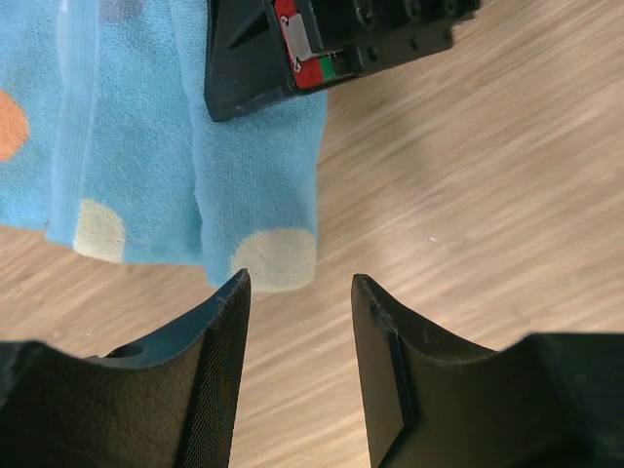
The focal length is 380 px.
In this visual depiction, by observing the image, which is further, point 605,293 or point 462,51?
point 605,293

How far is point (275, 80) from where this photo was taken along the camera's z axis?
0.127 metres

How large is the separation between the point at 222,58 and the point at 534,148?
151mm

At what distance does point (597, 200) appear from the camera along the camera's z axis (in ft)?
0.623

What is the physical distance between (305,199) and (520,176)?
4.26 inches

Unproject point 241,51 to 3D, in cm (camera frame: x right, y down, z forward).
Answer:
(-2.5, -6.5, 13.4)

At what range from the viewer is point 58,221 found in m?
0.178

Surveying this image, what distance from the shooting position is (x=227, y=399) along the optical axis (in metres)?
0.106

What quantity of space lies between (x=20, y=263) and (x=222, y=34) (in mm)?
183

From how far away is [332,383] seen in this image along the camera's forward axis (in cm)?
22.6

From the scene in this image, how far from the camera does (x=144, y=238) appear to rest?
0.604 ft

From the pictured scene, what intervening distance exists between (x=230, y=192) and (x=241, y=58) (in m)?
0.057

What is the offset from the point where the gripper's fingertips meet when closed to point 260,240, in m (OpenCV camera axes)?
(-0.020, -0.016, 0.026)

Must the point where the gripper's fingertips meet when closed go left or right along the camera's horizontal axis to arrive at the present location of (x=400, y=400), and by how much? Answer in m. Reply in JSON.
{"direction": "right", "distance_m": 0.021}

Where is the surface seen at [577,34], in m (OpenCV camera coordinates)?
(0.120, -0.092, 0.172)

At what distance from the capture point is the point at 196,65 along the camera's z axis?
0.164 meters

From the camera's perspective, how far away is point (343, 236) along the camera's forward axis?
0.668 feet

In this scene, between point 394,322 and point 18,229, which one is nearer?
point 394,322

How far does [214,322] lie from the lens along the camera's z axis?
0.308 feet

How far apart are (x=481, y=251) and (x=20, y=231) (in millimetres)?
255

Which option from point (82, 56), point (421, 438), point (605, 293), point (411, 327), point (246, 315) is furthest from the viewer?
point (605, 293)

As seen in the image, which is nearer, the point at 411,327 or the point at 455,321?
the point at 411,327

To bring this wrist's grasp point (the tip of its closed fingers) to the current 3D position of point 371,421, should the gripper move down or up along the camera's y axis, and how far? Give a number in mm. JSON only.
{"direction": "down", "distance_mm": 36}

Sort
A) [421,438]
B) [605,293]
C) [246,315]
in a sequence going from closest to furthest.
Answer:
1. [421,438]
2. [246,315]
3. [605,293]

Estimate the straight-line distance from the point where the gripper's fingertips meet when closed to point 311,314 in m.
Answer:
0.072

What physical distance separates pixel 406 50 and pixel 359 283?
2.93 inches

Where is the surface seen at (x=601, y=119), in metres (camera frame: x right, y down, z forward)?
(0.137, -0.056, 0.180)
